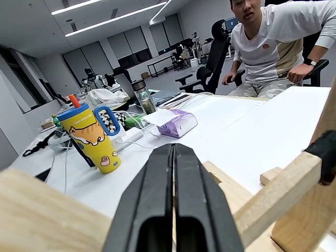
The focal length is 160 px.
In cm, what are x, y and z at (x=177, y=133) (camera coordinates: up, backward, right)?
(1.1, -51.8, 2.2)

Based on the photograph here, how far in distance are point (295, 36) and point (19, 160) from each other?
1.847 m

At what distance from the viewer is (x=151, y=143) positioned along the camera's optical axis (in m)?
0.565

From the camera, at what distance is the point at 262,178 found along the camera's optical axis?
277 millimetres

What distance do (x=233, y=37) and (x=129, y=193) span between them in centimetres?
141.5

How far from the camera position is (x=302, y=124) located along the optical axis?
0.363 metres

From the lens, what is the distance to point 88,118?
43.1 centimetres

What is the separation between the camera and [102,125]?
1.595 feet

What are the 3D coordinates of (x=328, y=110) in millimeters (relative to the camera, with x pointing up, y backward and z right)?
(18, -102, 101)

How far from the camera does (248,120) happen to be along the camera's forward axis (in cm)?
45.9

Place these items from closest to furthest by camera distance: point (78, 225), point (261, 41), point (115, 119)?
point (78, 225) → point (115, 119) → point (261, 41)

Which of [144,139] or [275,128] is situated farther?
[144,139]

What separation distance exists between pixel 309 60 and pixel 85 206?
4.075 feet

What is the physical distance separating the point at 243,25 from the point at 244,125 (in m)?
0.884

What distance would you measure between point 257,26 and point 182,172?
4.099 feet

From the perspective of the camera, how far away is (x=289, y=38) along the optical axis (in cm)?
92.7

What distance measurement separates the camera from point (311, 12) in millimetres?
811

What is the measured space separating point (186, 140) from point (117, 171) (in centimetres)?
23.4

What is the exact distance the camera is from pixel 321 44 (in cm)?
82.6

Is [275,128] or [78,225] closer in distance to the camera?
[78,225]

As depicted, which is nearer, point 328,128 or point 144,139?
point 328,128

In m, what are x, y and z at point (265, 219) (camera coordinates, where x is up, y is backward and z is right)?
(-0.043, -0.083, 0.049)

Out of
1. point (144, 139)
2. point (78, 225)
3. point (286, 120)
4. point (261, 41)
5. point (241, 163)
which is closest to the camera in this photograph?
point (78, 225)
